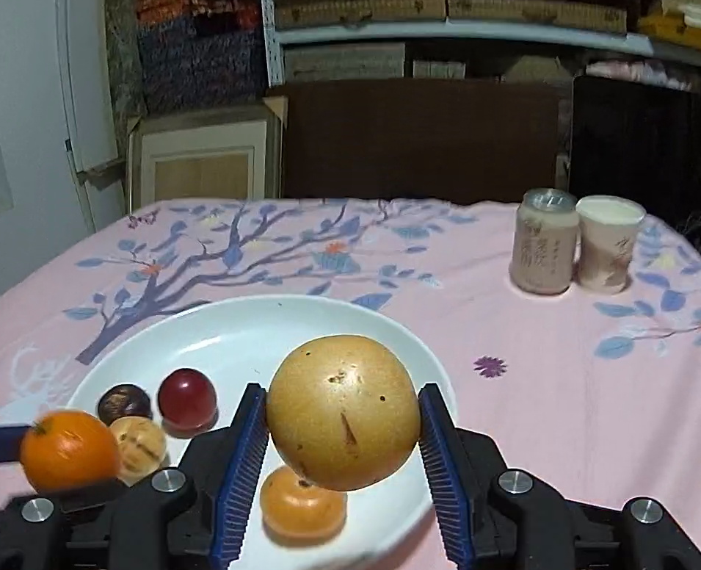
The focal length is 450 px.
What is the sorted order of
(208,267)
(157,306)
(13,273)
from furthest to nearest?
1. (13,273)
2. (208,267)
3. (157,306)

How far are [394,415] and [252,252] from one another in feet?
1.520

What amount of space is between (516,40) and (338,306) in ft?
3.966

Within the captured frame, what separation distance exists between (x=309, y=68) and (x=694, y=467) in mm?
1425

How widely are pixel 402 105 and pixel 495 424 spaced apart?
1.149 meters

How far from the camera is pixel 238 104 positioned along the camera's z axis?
1414 mm

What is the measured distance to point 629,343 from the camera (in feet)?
1.098

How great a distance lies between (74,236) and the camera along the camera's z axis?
4.605ft

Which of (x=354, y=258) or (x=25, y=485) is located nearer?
(x=25, y=485)

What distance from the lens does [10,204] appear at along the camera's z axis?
3.734 feet

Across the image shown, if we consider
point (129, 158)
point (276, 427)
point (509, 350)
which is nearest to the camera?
point (276, 427)

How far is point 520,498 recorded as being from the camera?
6.9 centimetres

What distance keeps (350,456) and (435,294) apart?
0.346 metres

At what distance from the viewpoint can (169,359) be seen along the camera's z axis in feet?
1.102

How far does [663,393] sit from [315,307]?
0.286 m

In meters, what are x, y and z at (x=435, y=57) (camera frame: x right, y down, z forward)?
(0.261, -0.690, 1.237)

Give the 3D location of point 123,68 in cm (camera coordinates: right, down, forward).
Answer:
(-87.5, -83.5, 144.5)

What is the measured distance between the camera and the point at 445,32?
3.739 feet

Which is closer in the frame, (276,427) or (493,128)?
(276,427)

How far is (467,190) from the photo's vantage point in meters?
1.280

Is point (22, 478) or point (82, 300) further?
point (82, 300)

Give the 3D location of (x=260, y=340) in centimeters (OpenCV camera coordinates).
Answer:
(-7.3, 4.5, 36.1)

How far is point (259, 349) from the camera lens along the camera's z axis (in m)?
0.355
